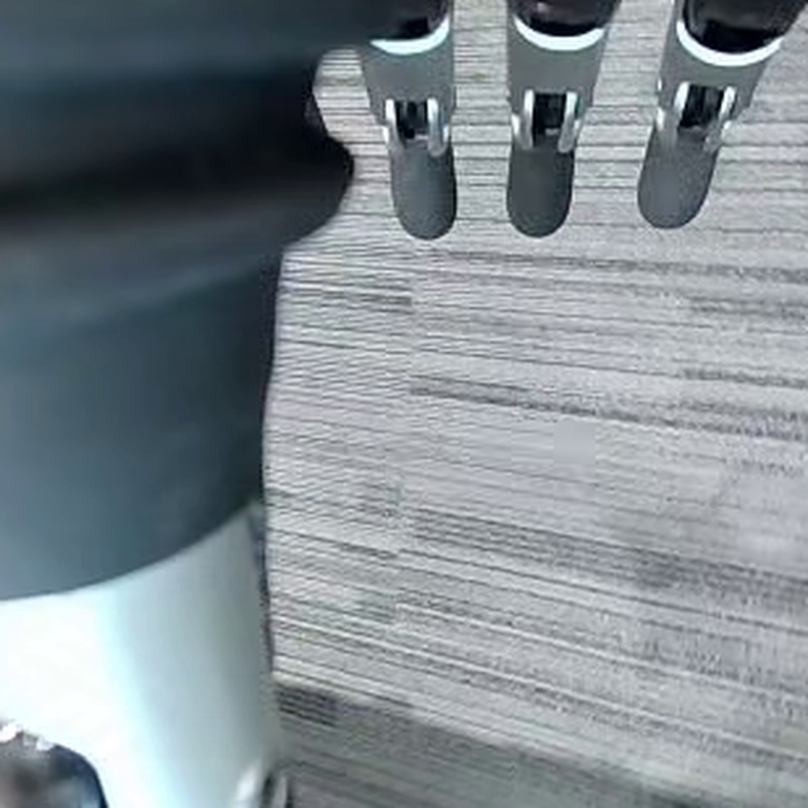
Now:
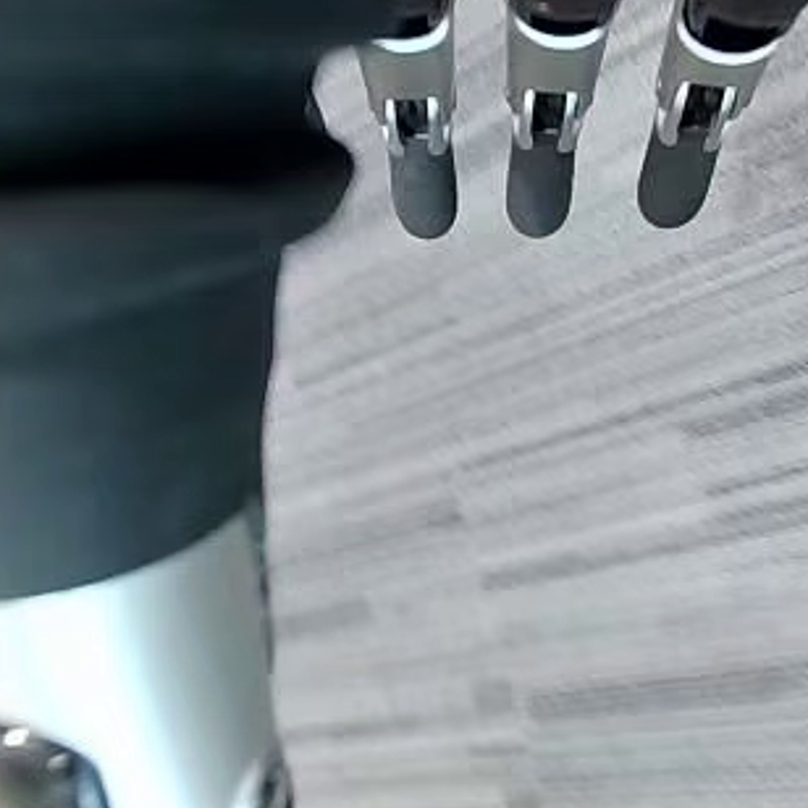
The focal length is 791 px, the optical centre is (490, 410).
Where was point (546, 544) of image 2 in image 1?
[495, 365]
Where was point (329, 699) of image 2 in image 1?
hidden
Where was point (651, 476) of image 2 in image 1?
[635, 332]
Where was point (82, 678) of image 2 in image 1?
on the gripper
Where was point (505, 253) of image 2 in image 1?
hidden
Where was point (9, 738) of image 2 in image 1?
on the gripper
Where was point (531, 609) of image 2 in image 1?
[453, 426]
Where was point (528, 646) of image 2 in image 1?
[436, 462]
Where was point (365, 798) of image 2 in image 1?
hidden
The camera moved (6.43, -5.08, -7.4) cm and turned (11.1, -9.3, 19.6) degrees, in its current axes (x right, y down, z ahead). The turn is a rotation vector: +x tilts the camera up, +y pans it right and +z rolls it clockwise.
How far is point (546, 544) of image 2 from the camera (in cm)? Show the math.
Same point in image 1: (495, 365)
Lens distortion: small
With the camera's turn undone = (495, 365) rotated by (-11.1, 9.3, -19.6) degrees = (634, 495)
Shift in x = 634 - 546 = 88 px
Pixels from centre = 634 - 490 = 144 px
Depth = (focal length * move right - pixels from centre * move ahead) / shift = (791 * 6.43 - 144 * (-7.4)) / 88 = (5086.13 - (-1065.6)) / 88 = 6151.73 / 88 = 69.9 cm
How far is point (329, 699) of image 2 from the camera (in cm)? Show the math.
Same point in image 1: hidden, so can't triangulate
Depth ~ 82.6 cm
